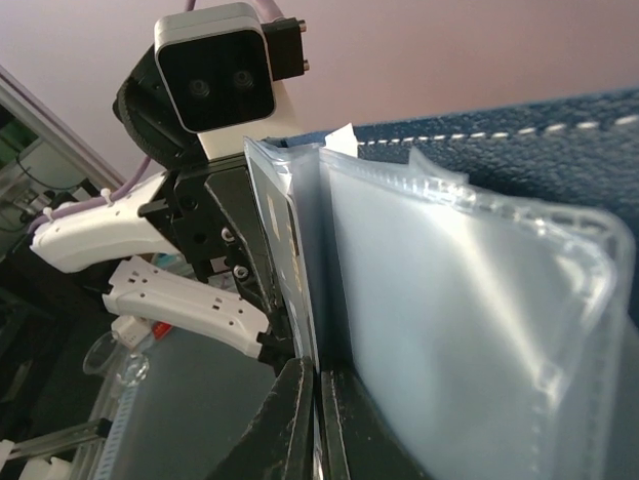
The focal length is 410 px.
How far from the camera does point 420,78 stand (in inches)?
23.76

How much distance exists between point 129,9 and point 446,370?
2.146 feet

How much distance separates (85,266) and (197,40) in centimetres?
35.1

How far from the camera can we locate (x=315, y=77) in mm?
600

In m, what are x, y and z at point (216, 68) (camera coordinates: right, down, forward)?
(-0.041, -0.069, 0.160)

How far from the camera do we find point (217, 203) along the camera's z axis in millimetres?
174

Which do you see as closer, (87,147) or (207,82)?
(207,82)

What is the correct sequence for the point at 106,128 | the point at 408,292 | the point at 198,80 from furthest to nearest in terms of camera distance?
the point at 106,128 → the point at 198,80 → the point at 408,292

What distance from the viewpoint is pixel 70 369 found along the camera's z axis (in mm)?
2729

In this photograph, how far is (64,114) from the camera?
64.8 cm

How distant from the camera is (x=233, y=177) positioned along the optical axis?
0.178m

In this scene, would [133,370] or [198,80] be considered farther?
[133,370]

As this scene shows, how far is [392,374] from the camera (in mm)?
83

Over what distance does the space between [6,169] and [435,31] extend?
31.62 inches

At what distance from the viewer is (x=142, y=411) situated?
29.13 inches

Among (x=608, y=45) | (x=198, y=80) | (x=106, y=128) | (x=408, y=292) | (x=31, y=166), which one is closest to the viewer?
(x=408, y=292)

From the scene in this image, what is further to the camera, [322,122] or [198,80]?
[322,122]

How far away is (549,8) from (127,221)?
0.596 m

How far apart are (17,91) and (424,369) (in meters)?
0.768

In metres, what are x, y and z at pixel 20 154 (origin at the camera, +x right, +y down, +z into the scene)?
(-0.571, -0.163, 0.753)

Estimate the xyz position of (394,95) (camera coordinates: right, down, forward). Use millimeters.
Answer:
(116, -223, 621)

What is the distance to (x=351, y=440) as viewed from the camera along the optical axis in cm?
5.9
